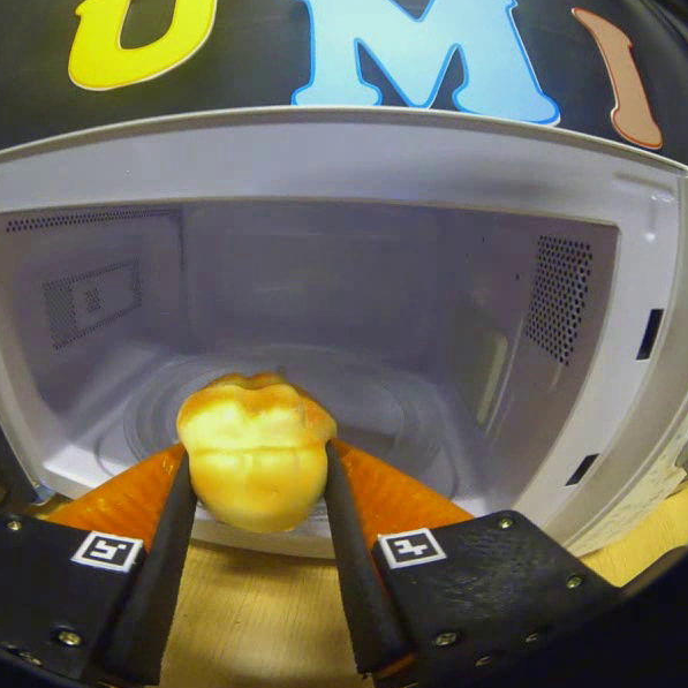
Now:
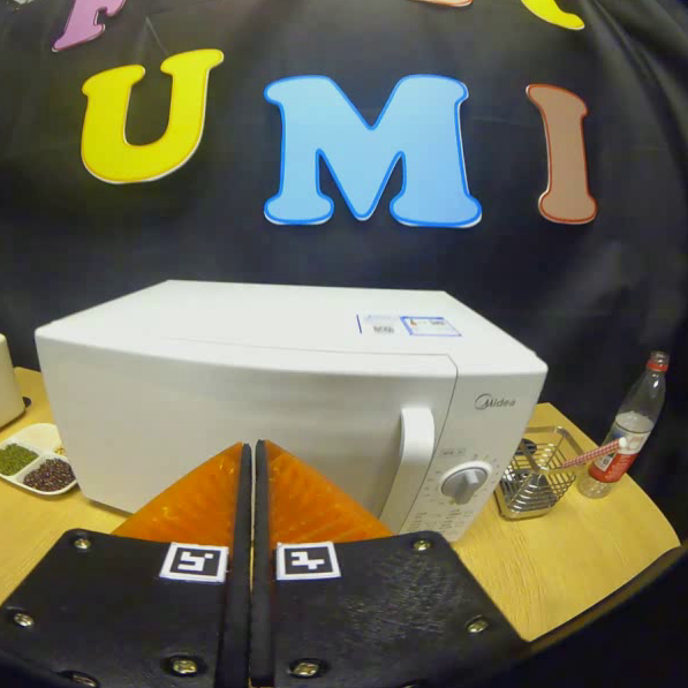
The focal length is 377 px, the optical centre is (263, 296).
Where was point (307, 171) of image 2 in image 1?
[344, 59]
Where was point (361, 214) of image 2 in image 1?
[418, 104]
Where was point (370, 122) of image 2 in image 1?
[415, 16]
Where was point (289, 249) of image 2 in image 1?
hidden
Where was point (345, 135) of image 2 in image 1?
[387, 25]
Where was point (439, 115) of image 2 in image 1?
[492, 16]
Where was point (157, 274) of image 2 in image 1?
hidden
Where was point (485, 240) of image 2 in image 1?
hidden
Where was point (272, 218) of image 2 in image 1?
[302, 108]
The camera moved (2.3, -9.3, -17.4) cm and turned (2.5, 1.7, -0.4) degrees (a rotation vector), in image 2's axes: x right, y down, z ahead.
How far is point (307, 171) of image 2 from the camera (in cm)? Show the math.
In image 1: (344, 59)
Lens distortion: too large to triangulate
Estimated depth ≈ 56.5 cm
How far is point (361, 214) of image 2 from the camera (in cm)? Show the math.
In image 1: (418, 104)
Lens distortion: too large to triangulate
Estimated depth ≈ 55.6 cm
